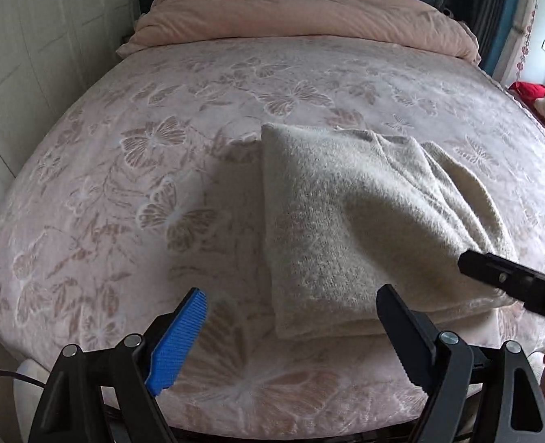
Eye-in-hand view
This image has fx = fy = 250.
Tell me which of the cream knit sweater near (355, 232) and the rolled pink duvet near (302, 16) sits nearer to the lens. the cream knit sweater
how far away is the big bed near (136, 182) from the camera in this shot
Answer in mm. ~310 millimetres
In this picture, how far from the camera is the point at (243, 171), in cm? ~31.8 centimetres
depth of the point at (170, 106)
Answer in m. ~0.430 metres
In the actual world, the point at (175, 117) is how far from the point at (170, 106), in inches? ~2.0 inches
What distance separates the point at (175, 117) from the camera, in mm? ~407 millimetres
